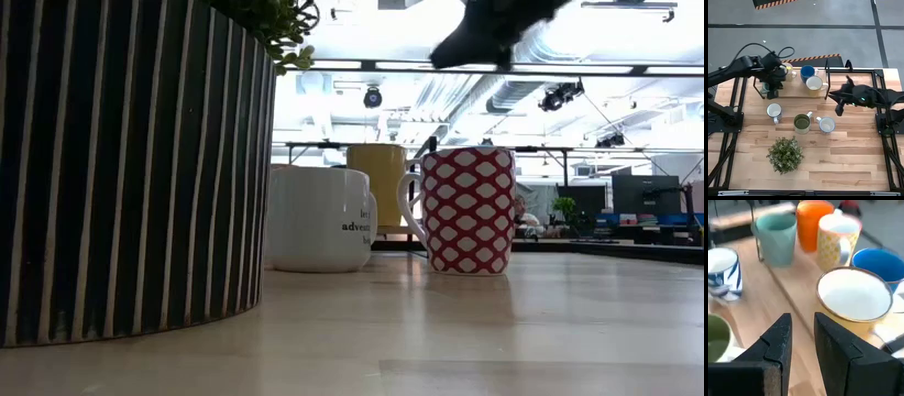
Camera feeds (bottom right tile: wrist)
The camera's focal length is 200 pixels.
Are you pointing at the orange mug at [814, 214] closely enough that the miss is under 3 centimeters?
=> no
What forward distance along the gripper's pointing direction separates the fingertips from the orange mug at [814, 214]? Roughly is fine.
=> 39 centimeters from the fingertips.
